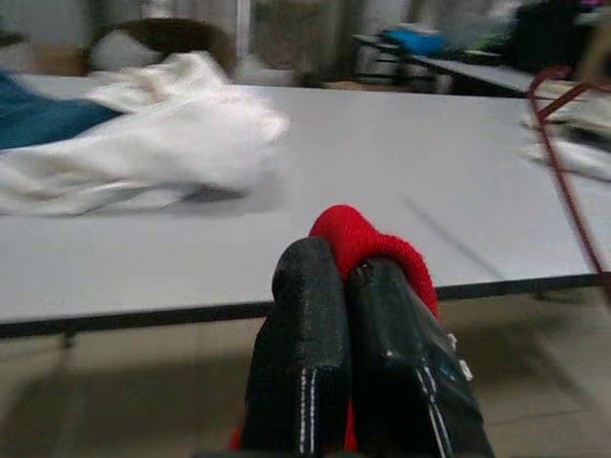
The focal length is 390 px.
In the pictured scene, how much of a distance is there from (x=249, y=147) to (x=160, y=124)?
9.0cm

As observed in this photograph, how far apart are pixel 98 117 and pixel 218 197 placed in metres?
0.202

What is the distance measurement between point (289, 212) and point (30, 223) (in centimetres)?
21.7

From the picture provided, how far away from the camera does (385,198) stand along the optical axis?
42.0 centimetres

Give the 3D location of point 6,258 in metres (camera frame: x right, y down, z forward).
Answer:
(-0.218, 0.019, 0.277)

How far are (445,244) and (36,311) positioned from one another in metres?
0.317

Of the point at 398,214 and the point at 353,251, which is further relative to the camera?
the point at 398,214

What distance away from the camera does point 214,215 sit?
1.160ft

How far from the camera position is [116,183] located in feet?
1.177

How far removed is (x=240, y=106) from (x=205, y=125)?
4.9cm

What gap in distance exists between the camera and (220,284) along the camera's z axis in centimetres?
27.6

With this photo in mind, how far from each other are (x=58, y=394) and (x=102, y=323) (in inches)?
33.76

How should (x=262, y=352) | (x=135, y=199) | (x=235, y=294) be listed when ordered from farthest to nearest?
(x=135, y=199)
(x=235, y=294)
(x=262, y=352)

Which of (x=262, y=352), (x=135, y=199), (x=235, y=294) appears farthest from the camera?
(x=135, y=199)

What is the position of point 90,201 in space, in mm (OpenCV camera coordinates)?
(-199, -27, 350)

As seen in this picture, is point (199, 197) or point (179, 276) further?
point (199, 197)

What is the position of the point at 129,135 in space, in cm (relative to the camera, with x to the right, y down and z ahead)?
(-17.2, -9.2, 36.8)

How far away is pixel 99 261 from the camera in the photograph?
0.284 meters

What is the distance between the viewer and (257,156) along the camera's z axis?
0.399m

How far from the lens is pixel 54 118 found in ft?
1.416

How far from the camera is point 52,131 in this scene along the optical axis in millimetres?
416

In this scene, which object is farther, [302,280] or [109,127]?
[109,127]

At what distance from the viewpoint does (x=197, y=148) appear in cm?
37.9
